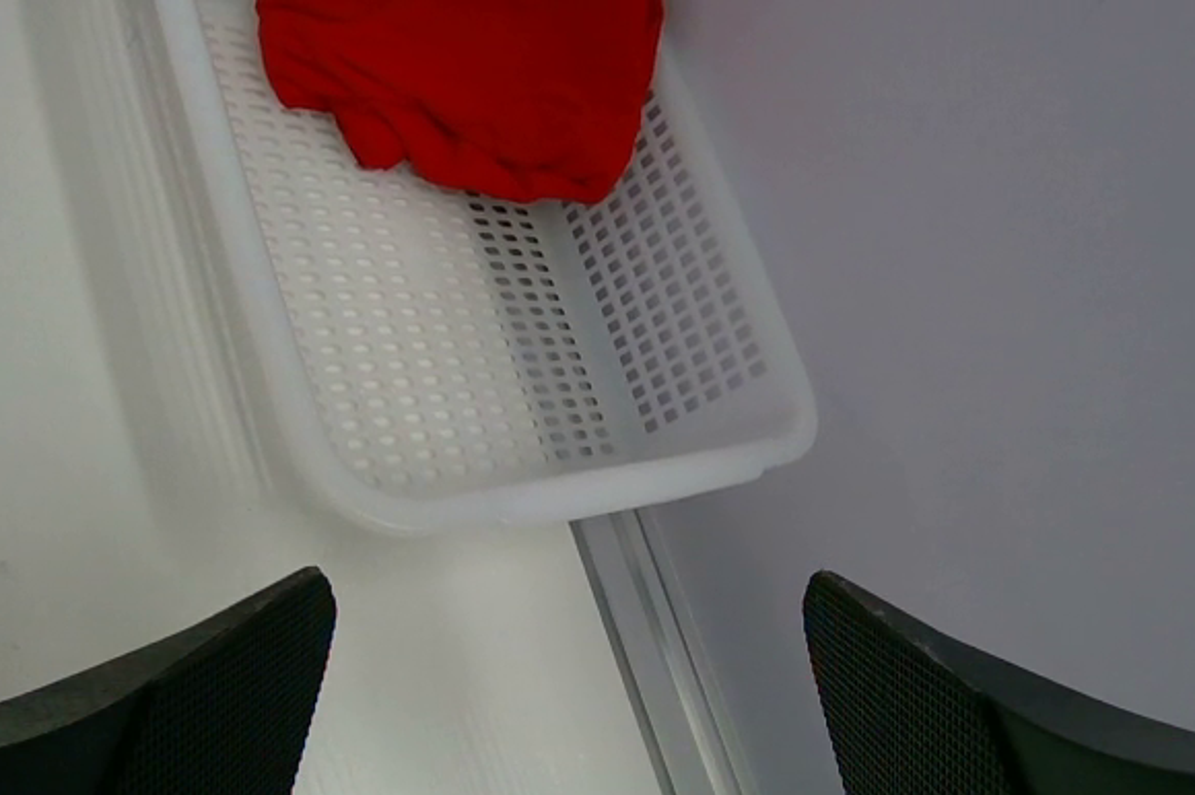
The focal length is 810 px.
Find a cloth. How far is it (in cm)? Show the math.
Location: (503, 97)
Endpoints: (281, 100), (643, 100)
Size in the image = 643 − 281 = 362 px
Real size ≈ 18.3 cm
Distance from the camera = focal length × real size ÷ size in the image = 810 × 18.3 ÷ 362 = 40.9 cm
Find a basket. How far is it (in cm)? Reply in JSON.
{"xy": [481, 361], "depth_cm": 41.5}
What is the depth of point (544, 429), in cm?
42.0
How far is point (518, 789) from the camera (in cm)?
34.6
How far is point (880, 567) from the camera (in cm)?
39.3
